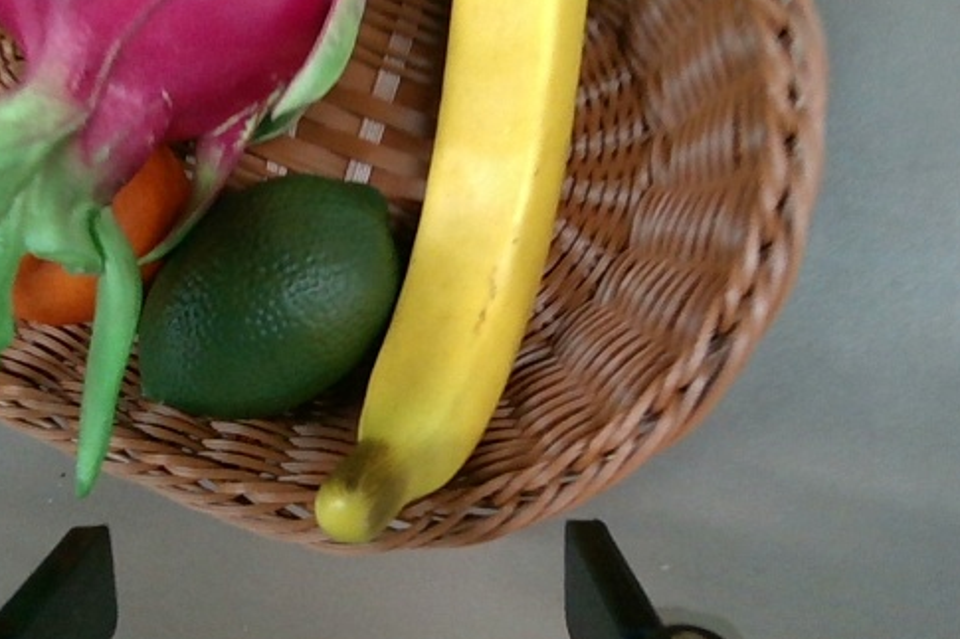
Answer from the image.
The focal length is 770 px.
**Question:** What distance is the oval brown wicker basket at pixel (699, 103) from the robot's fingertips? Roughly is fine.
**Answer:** The gap is 15 cm.

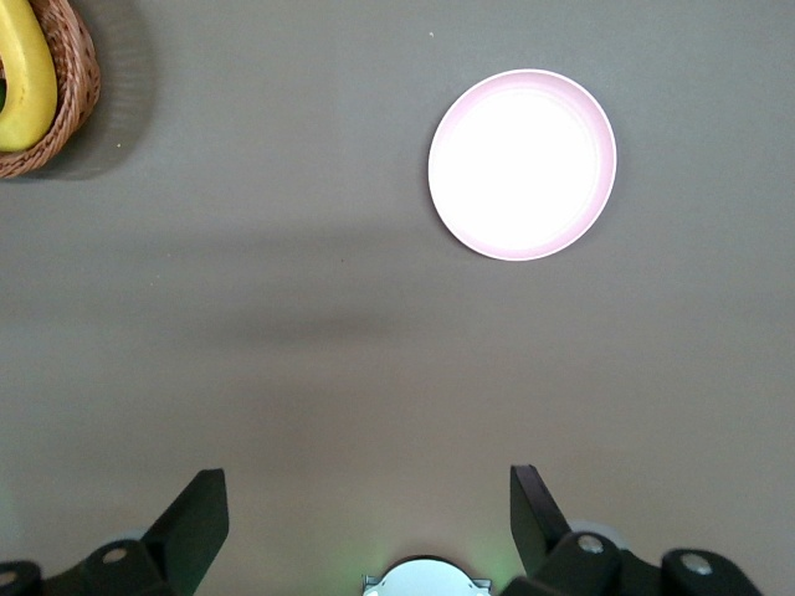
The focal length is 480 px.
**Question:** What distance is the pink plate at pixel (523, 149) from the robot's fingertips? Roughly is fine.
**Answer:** The gap is 44 cm.

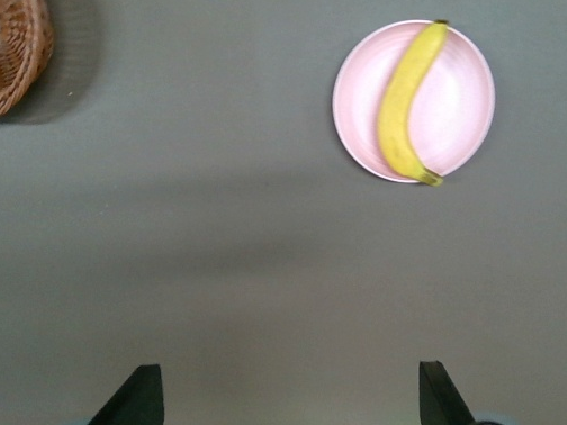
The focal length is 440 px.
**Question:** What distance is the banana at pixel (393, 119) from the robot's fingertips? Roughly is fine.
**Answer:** The gap is 42 cm.

